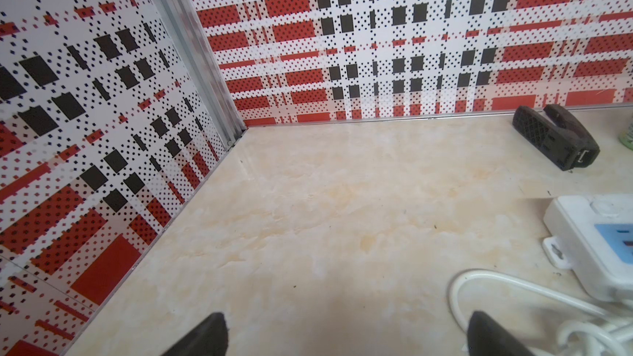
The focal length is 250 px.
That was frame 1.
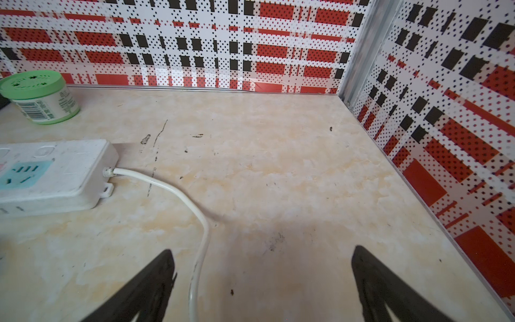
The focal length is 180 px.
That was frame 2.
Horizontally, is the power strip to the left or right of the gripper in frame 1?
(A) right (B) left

A

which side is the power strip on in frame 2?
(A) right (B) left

B

